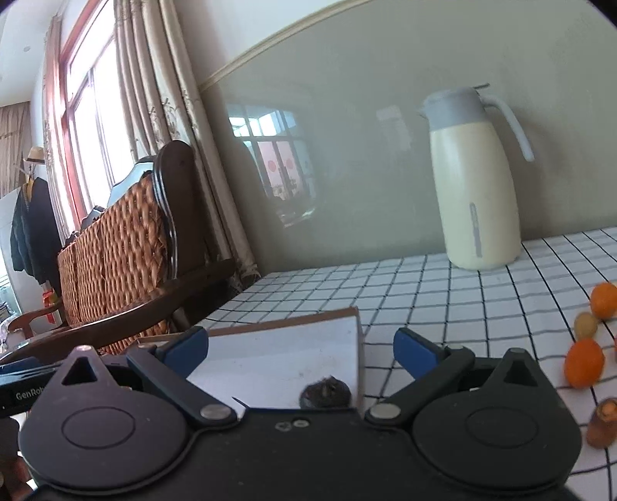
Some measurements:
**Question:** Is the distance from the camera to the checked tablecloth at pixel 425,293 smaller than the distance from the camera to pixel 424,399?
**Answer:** No.

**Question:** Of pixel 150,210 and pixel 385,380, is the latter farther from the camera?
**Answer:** No.

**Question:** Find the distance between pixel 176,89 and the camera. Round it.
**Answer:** Roughly 64 cm.

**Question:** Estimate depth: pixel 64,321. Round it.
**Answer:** Roughly 146 cm.

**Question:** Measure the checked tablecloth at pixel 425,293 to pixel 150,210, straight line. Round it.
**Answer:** Roughly 63 cm.

